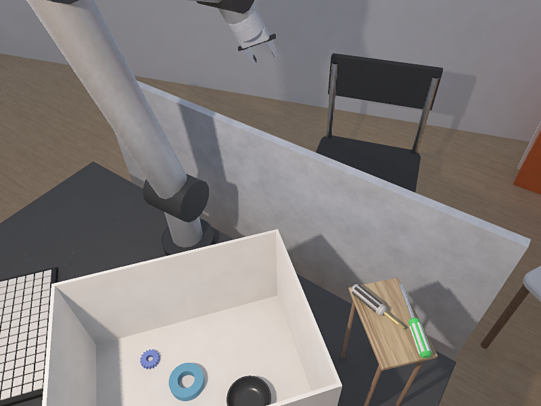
the gear at x=147, y=356 camera range: 83.7 centimeters
the surface at x=468, y=283 camera range: 82.9 centimeters
the screwdriver at x=416, y=329 camera range: 61.2 centimeters
the surface at x=155, y=335 camera range: 87.7 centimeters
the surface at x=278, y=280 camera range: 87.0 centimeters
the surface at x=195, y=185 camera range: 87.7 centimeters
nearer to lens (the surface at x=2, y=304 / the surface at x=516, y=375): the surface at x=2, y=304
